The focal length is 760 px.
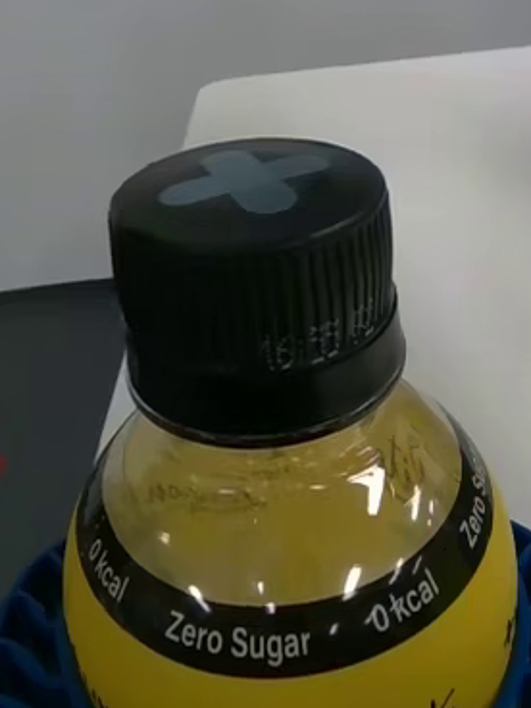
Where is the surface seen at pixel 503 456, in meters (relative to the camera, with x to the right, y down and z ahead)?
(0.101, 0.044, 0.322)

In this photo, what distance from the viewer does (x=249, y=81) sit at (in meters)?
0.784

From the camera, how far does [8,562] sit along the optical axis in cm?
128.3

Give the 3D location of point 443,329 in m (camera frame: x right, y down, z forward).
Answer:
(0.095, -0.013, 0.401)

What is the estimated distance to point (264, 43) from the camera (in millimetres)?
1560

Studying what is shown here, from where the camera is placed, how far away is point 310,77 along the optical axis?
781 millimetres

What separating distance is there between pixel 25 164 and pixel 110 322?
40.6cm

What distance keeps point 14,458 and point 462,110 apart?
44.41 inches

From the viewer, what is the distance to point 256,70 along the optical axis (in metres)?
1.595

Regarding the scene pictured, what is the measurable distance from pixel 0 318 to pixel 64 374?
1.043ft

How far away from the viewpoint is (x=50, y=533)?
1319mm

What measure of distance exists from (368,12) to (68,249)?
88.7cm

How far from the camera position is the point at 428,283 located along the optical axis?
17.22 inches

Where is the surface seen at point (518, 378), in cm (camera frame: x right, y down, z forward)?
(12.2, 1.1, 36.2)

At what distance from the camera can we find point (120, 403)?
36.8 cm

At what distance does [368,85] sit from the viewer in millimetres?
739

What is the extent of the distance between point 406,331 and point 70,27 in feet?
4.564
